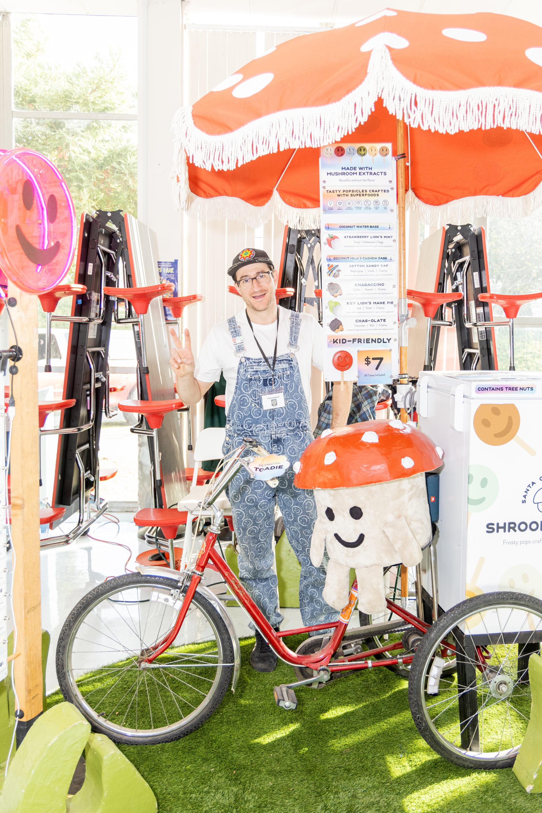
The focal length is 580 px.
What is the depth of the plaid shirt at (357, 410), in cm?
297.9
